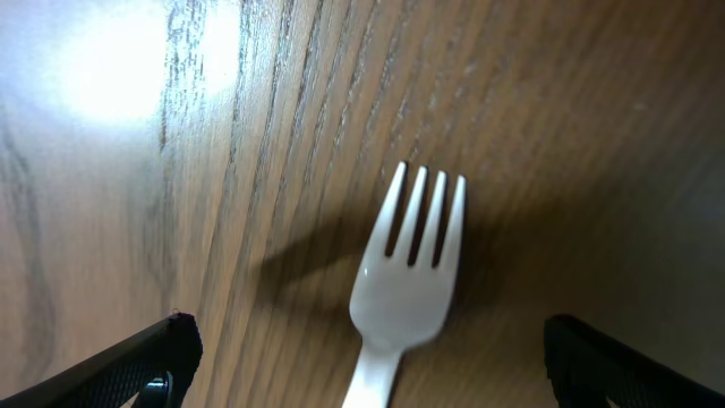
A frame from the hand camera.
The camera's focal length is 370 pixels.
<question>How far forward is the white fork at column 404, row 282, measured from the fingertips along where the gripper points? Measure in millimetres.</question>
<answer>12 mm along the approach axis.</answer>
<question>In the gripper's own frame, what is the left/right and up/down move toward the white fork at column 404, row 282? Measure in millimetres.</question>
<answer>12 mm to the right and 7 mm up, then it's aligned.</answer>
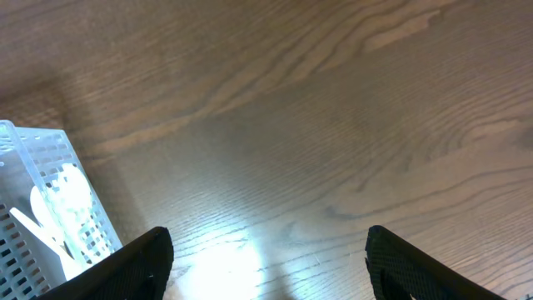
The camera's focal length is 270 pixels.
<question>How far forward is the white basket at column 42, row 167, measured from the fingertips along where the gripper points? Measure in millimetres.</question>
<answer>176 mm along the approach axis.</answer>
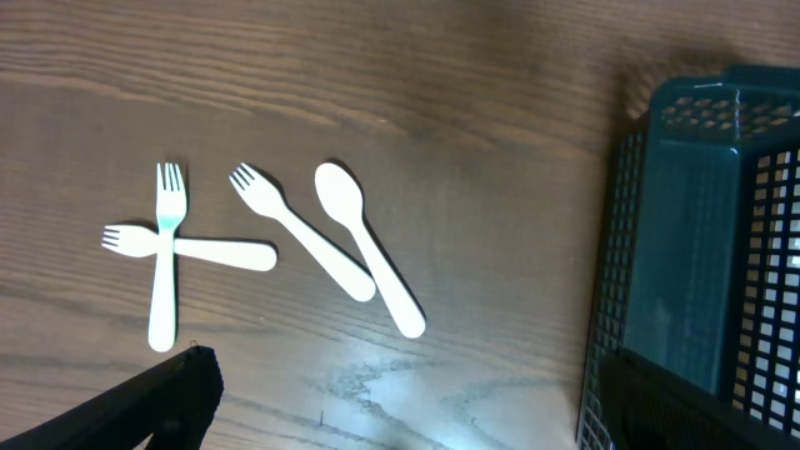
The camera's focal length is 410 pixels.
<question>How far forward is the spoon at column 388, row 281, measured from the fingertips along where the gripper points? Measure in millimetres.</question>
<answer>212 mm along the approach axis.</answer>
